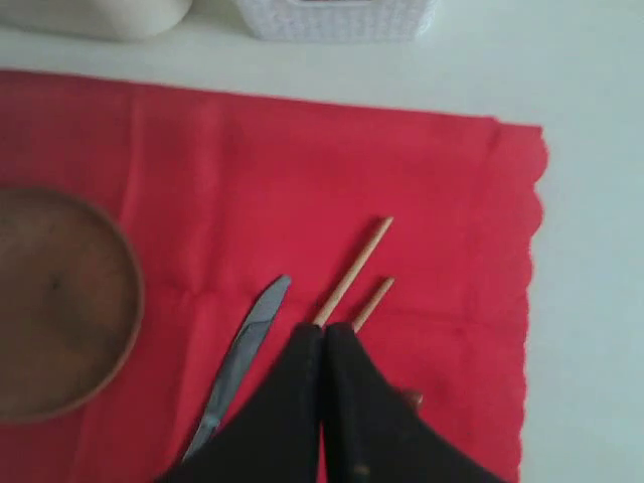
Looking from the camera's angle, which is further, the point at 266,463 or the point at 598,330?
the point at 598,330

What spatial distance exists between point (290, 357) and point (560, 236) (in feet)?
0.885

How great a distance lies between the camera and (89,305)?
31.4cm

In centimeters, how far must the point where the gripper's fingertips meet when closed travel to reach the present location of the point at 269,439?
5.0

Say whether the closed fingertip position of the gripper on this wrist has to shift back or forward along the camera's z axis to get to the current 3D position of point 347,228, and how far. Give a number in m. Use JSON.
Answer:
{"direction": "forward", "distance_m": 0.200}

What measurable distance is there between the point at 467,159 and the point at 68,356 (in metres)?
0.278

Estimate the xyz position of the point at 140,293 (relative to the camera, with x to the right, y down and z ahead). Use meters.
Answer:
(-0.111, 0.044, 0.309)

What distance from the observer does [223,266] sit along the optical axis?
0.320 metres

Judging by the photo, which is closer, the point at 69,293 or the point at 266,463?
the point at 266,463

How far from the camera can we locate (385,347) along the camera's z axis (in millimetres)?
305

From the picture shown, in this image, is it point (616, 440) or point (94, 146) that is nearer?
point (616, 440)

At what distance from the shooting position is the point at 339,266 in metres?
0.316

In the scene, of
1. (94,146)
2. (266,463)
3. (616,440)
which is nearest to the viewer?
(266,463)

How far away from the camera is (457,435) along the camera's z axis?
295 mm

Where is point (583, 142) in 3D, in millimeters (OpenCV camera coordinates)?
(172, -52, 328)

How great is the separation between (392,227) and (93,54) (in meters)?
0.247

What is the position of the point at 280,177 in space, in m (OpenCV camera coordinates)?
(-0.027, -0.030, 0.330)

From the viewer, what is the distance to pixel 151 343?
0.311 meters

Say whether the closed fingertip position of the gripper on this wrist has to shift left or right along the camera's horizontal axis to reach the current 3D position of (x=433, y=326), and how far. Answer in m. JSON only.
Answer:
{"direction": "right", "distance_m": 0.068}

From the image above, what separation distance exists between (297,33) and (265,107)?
0.183 feet

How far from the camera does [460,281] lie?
31.1 centimetres

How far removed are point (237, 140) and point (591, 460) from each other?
0.291m

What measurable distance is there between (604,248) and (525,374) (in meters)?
0.094

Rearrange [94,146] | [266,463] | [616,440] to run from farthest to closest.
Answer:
[94,146], [616,440], [266,463]

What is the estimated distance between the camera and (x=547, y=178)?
0.324 m

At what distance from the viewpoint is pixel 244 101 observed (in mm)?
339

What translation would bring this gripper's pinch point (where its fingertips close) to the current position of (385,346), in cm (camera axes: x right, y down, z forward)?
(3.9, 4.3, 18.5)
